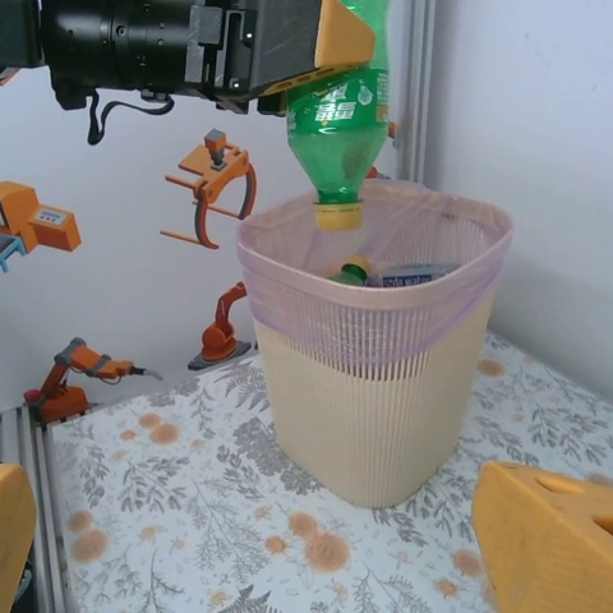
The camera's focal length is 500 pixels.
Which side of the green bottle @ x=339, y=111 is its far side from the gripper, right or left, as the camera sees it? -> right
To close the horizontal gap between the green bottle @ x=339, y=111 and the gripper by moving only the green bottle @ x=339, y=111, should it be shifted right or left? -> left
